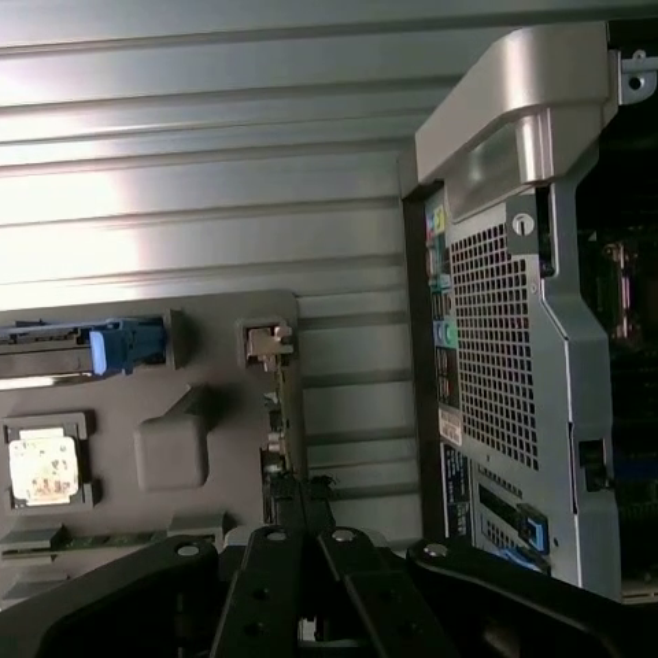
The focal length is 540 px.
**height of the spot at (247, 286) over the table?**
0.0 cm

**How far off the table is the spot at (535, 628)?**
28.5 cm

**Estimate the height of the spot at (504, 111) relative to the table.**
15.9 cm

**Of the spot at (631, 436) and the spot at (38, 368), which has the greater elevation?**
the spot at (38, 368)

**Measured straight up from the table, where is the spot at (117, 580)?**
28.0 cm

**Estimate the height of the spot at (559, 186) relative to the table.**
15.1 cm

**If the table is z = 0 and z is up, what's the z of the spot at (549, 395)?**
15.2 cm

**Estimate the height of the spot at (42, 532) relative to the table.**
2.1 cm

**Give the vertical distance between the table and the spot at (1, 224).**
0.0 cm

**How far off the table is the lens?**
36.9 cm

